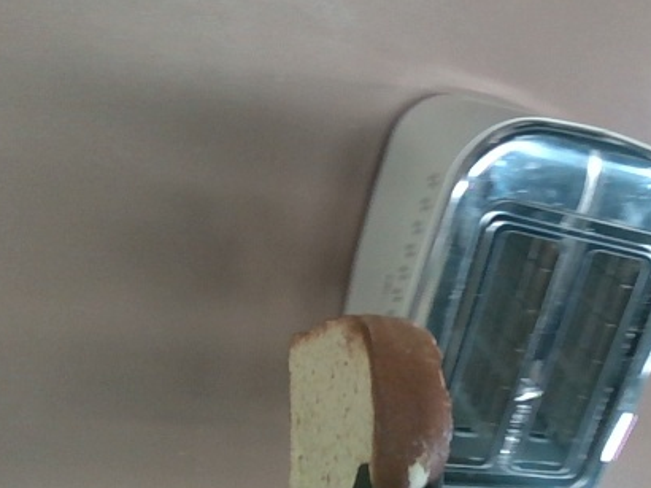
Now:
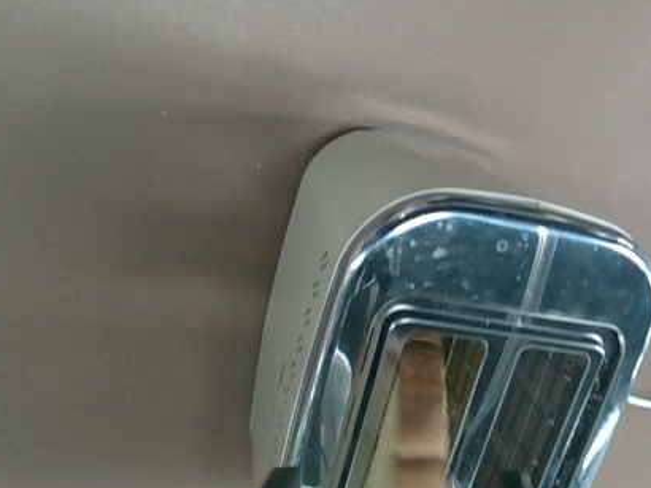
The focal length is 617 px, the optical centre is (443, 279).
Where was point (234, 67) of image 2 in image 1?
[337, 40]
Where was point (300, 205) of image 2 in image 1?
[393, 155]
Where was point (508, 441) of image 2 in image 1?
[572, 348]
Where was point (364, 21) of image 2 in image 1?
[444, 2]
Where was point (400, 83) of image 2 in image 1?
[473, 56]
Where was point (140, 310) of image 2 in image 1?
[249, 250]
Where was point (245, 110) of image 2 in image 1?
[344, 77]
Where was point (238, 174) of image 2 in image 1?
[336, 132]
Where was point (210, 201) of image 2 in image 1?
[312, 155]
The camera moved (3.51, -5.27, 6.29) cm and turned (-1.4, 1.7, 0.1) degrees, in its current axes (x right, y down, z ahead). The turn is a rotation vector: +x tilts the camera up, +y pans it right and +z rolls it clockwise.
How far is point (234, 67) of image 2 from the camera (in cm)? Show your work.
Same point in image 1: (337, 40)
Lens distortion: small
With the camera's turn undone = (337, 40) rotated by (1.4, -1.7, -0.1) degrees = (316, 21)
Shift in x = 316 - 234 = 82 px
Pixels from centre = 316 - 443 = -127 px
Depth = (focal length * move right - pixels from centre * move ahead) / shift = (617 * 3.51 - (-127) * 6.29) / 82 = (2165.67 - (-798.83)) / 82 = 2964.5 / 82 = 36.2 cm
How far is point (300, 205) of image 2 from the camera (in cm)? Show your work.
Same point in image 1: (393, 155)
Lens distortion: small
With the camera's turn undone = (393, 155) rotated by (1.4, -1.7, -0.1) degrees = (374, 139)
Shift in x = 374 - 300 = 74 px
Pixels from centre = 374 - 443 = -69 px
Depth = (focal length * move right - pixels from centre * move ahead) / shift = (617 * 3.51 - (-69) * 6.29) / 74 = (2165.67 - (-434.01)) / 74 = 2599.68 / 74 = 35.1 cm
